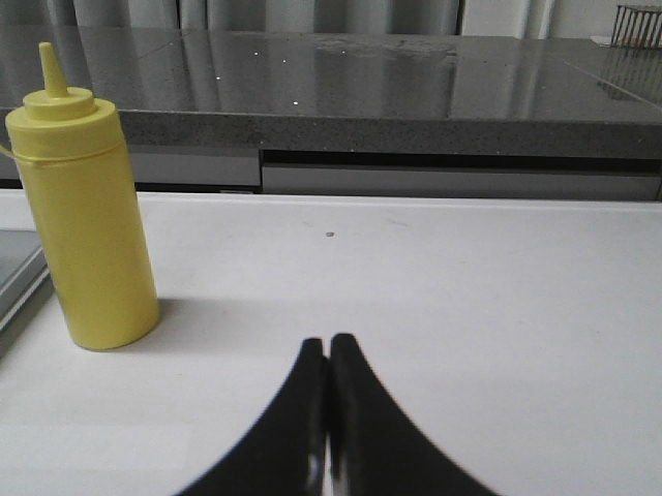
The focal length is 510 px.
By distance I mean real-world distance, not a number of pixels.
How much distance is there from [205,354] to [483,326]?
0.674 ft

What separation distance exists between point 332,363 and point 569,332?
33.9cm

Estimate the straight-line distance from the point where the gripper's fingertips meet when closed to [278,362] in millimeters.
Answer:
243

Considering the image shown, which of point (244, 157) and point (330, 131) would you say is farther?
point (244, 157)

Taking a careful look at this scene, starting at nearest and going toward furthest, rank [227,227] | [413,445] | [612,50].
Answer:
[413,445]
[227,227]
[612,50]

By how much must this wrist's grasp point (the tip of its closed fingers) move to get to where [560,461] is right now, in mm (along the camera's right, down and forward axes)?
(125, 93, 167)

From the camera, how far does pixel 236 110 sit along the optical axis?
1.817 ft

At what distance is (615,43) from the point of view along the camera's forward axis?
994mm

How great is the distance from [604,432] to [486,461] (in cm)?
7.8

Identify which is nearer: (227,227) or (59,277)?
(59,277)

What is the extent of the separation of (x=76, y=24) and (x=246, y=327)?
3.280 ft

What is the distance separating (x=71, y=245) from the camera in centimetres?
31.5

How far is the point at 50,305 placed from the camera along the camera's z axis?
40.1cm

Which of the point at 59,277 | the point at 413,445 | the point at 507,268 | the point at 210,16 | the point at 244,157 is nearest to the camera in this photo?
the point at 413,445

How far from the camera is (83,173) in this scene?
0.297 metres

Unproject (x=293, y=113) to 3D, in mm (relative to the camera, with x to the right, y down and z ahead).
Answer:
(-37, -131, 546)

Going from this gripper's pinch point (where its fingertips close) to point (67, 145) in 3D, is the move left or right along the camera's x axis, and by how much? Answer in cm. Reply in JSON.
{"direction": "left", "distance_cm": 14.8}

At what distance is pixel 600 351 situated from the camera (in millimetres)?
363

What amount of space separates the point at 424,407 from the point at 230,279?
201mm

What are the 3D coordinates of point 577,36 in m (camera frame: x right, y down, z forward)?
(0.518, -0.413, 1.065)

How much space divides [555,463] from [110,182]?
0.303m

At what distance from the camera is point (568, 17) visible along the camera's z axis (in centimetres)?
104.8

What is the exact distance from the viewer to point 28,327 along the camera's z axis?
0.379 m

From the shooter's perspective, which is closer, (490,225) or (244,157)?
(490,225)

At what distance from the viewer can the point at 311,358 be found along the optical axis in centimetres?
10.0

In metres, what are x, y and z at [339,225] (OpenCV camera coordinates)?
(0.012, -0.010, 0.525)

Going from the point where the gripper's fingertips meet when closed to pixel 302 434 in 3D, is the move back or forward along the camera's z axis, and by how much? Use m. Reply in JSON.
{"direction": "back", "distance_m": 0.042}
